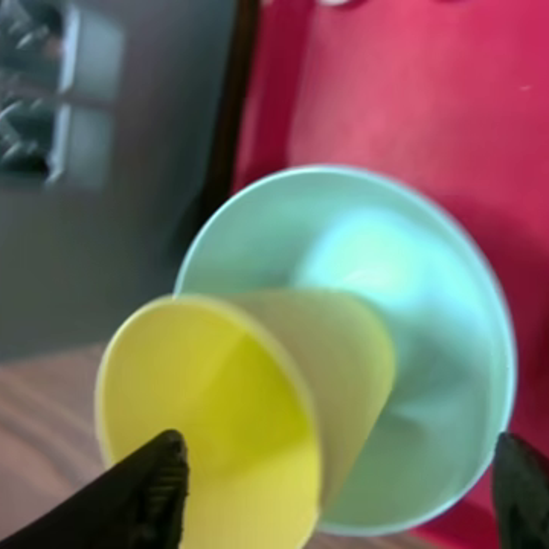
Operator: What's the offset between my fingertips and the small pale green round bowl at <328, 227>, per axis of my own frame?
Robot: Left by 4 millimetres, up by 8 millimetres and forward by 107 millimetres
